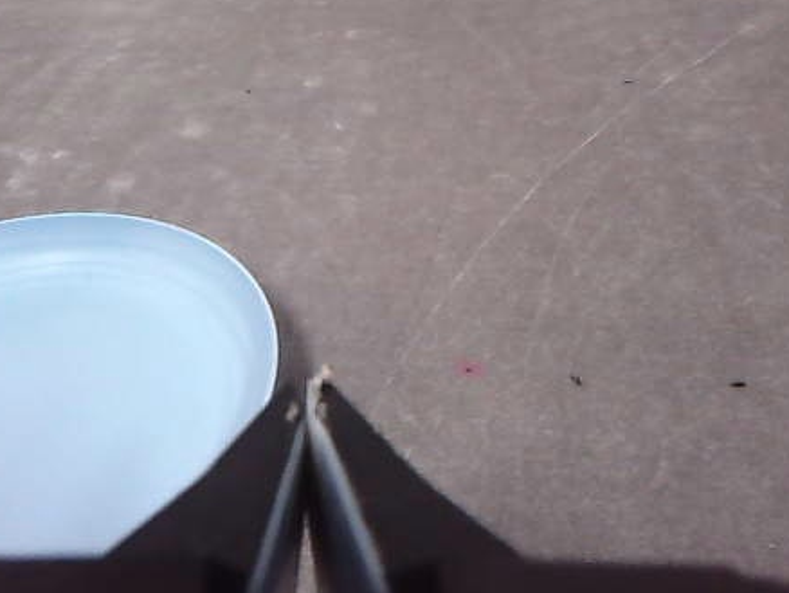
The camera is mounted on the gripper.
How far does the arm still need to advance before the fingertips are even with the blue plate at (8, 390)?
About 149 millimetres.

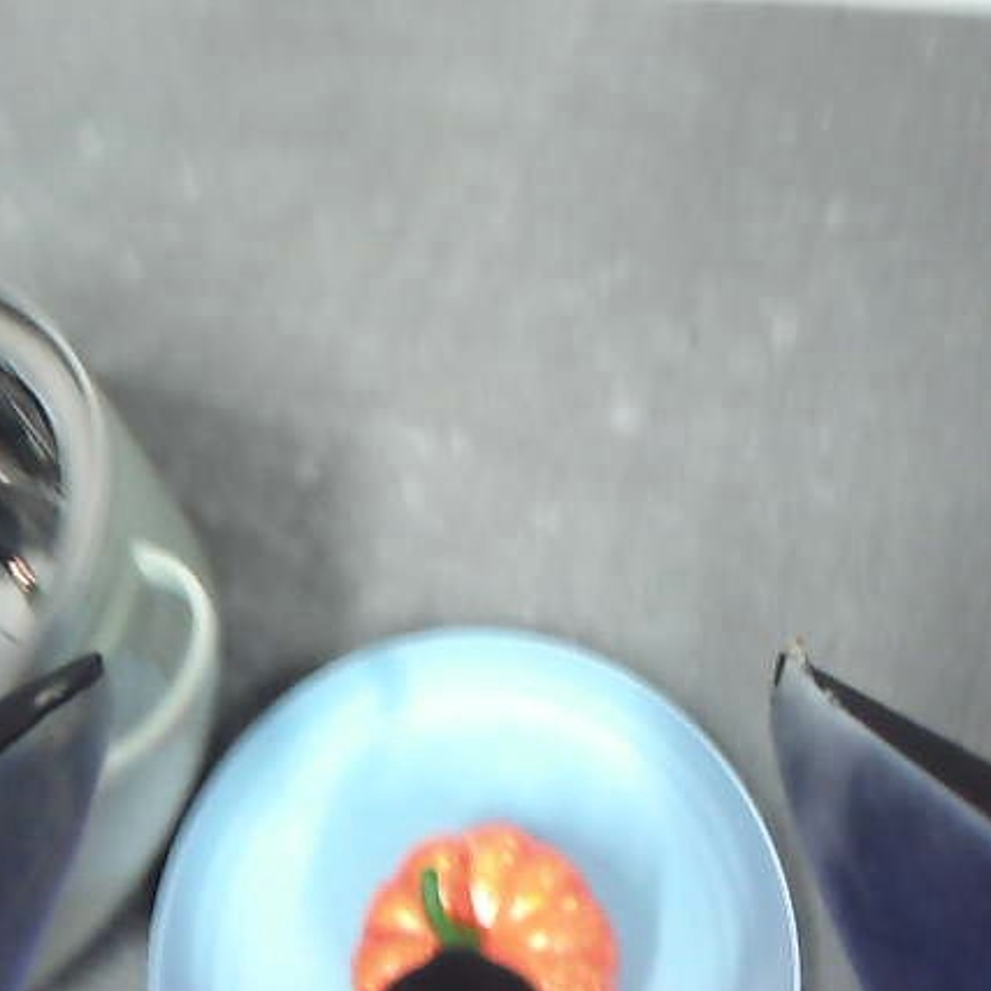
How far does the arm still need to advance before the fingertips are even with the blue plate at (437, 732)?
About 209 millimetres.

